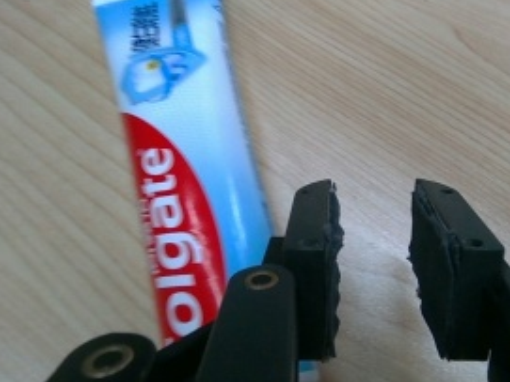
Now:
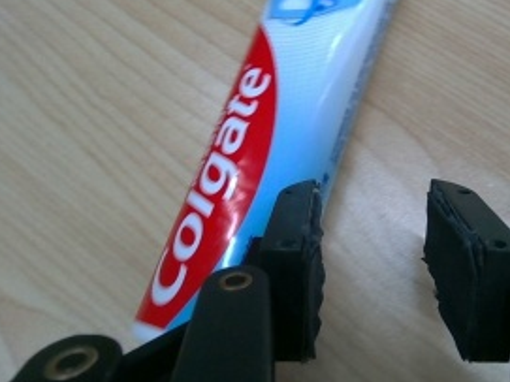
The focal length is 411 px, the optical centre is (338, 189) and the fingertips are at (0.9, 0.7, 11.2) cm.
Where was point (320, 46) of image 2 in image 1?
[198, 106]
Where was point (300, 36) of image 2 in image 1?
[173, 106]
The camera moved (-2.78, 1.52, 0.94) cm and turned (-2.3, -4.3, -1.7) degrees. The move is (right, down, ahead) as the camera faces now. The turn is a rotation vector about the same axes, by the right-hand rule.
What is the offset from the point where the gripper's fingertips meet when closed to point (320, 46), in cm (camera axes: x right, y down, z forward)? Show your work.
In image 1: (198, 106)
Lens distortion: small
Corrected for the turn = (198, 106) rotated by (2.3, 4.3, 1.7) degrees = (233, 87)
Shift in x = 233 - 320 = -87 px
Pixels from centre = 233 - 338 = -105 px
Depth = (focal length · move right - pixels from centre · move ahead) / shift = (411 · (-2.78) - (-105) · 0.94) / (-87) = (-1142.58 - (-98.7)) / (-87) = -1043.88 / (-87) = 12.0 cm
Right of the camera = (x - centre x) · depth / focal length = (320 - 338) · 12.0 / 411 = -0.5 cm
Down from the camera = (y - centre y) · depth / focal length = (46 - 189) · 12.0 / 411 = -4.2 cm
From the fingertips = (right, down, depth) - fingertips = (-0.5, -4.2, 12.0) - (0.9, 0.7, 11.2) = (-1.4, -4.9, 0.8) cm
Between the fingers? no
